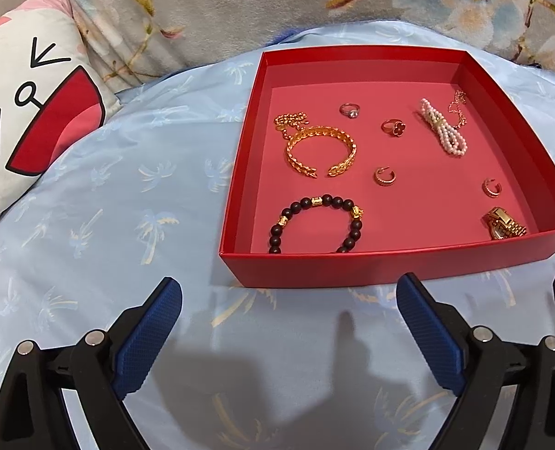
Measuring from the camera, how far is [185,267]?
19.7cm

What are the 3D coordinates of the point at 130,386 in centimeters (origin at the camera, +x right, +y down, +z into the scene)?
(-4.1, 4.7, 6.3)

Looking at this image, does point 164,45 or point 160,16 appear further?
point 164,45

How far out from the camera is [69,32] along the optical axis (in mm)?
291

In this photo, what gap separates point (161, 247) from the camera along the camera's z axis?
211 mm

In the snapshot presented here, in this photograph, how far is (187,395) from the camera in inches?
5.46

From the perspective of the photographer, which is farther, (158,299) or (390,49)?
(390,49)

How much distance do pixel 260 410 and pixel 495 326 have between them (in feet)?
0.49

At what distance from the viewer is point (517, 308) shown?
133 millimetres

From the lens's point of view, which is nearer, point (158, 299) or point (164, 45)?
point (158, 299)

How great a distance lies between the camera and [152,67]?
393 millimetres

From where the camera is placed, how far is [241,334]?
16.1cm

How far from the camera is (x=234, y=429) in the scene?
0.12 m

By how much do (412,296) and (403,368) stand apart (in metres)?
0.07

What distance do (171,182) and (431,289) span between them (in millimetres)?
238

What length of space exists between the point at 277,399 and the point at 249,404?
0.02 meters

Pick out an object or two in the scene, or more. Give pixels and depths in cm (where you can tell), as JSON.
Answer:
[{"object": "pearl strand", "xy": [444, 127]}, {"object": "gold watch", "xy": [504, 223], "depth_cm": 15.8}, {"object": "dark bead bracelet", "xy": [316, 222]}, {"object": "shallow red box", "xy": [378, 268], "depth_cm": 14.3}, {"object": "gold cuff bangle", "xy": [320, 154]}, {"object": "cat-face pillow", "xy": [5, 118]}]

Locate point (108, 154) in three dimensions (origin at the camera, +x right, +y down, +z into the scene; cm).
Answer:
(-21.2, -8.2, 30.0)
